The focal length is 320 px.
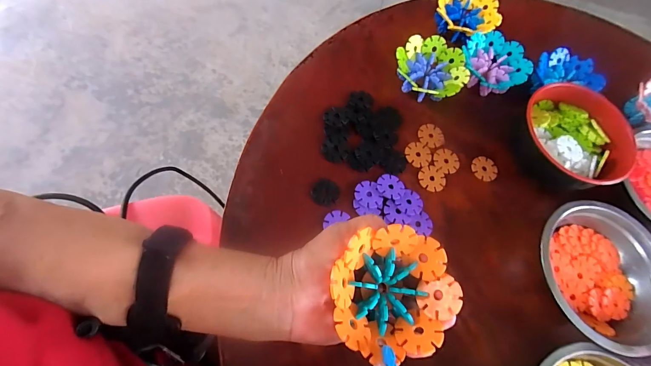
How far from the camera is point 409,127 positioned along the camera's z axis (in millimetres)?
401

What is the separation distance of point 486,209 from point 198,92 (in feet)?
2.991

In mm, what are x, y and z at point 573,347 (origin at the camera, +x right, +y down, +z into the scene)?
(224, 149, 292)

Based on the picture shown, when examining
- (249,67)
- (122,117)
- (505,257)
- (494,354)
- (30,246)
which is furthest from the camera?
(249,67)

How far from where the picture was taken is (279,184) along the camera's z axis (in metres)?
0.355

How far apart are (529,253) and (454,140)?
0.507 feet

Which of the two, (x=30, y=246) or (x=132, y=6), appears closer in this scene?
(x=30, y=246)

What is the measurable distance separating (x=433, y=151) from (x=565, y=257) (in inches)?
7.06

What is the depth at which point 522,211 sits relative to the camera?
0.376m

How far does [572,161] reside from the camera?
13.71 inches

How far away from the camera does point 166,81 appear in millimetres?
996

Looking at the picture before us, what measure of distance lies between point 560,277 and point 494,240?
0.231 feet

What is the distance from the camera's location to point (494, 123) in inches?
16.68

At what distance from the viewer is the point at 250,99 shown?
1.007 metres

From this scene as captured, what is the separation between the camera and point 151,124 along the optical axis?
92.5 centimetres

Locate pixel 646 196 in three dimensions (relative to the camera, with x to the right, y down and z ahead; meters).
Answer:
(0.380, 0.016, 0.383)

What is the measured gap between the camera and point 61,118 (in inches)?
35.27

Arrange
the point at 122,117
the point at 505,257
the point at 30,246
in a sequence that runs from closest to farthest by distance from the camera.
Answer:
the point at 30,246
the point at 505,257
the point at 122,117

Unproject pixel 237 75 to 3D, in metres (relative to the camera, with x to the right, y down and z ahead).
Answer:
(-0.281, -0.341, 1.031)

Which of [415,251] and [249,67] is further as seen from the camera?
[249,67]

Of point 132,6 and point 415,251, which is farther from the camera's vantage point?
point 132,6

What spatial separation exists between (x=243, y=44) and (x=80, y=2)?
544 millimetres

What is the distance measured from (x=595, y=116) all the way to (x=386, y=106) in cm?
23.6
